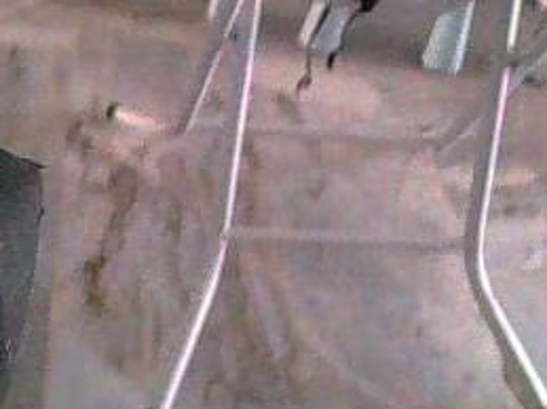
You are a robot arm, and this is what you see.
distance camera to the point at (406,363): 114.4 cm
the point at (370,391) depth (from camera): 110.3 cm
range the point at (265,391) to the point at (131,186): 38.6 cm
lens-to-point at (459,355) distance: 117.3 cm
estimated depth of the point at (516,43): 103.7 cm
the point at (265,391) vs the point at (131,186) nearer: The point at (265,391)
the point at (541,369) depth: 118.0 cm
